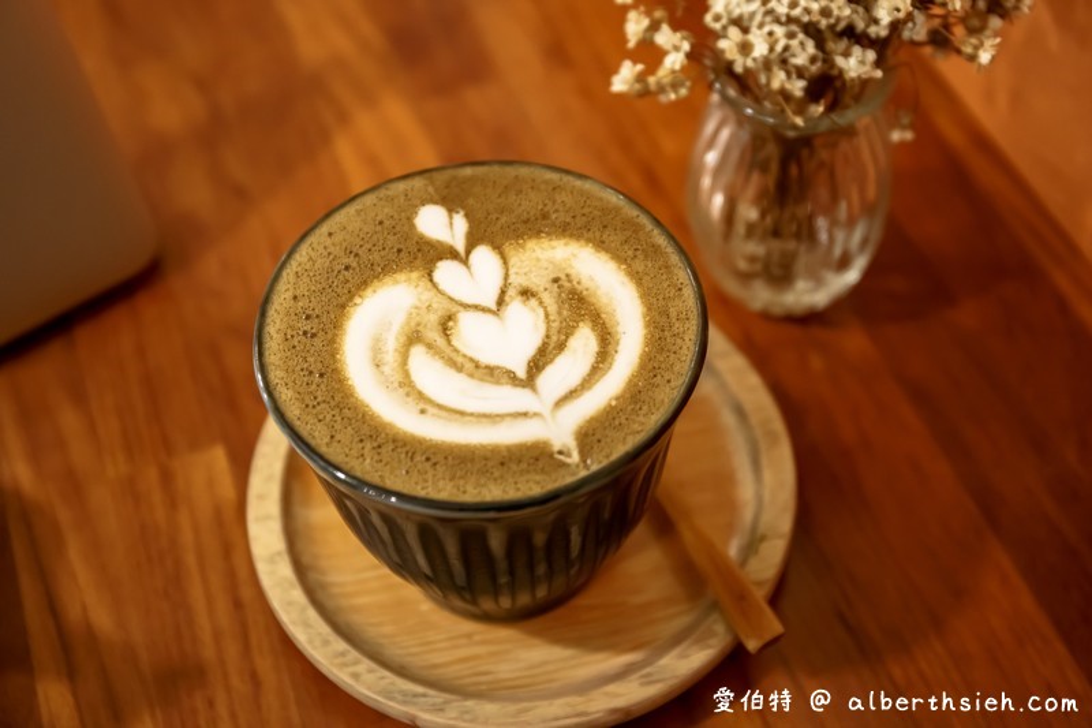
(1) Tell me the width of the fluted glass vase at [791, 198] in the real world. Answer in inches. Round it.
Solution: 2
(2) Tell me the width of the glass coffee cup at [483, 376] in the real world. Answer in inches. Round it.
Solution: 4
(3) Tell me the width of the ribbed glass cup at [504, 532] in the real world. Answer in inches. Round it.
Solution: 4
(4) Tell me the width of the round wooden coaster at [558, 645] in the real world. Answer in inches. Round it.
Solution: 5
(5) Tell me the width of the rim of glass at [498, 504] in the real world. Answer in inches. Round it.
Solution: 4
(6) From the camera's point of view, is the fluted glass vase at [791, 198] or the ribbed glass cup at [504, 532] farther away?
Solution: fluted glass vase
